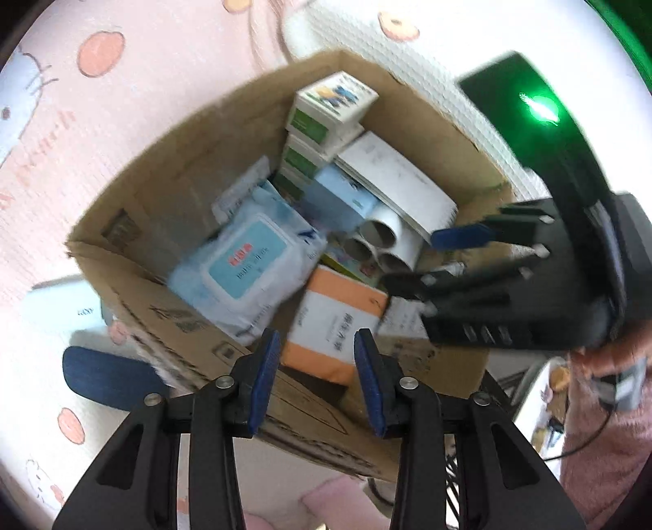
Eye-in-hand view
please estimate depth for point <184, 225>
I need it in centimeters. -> It's about 18.5 cm away.
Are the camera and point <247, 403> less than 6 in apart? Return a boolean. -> True
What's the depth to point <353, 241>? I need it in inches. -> Looks like 11.0 in.
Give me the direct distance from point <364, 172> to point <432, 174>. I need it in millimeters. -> About 91 mm.
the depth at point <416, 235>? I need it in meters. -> Roughly 0.253 m from the viewpoint.
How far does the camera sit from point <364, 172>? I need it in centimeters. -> 22.4 cm or so.
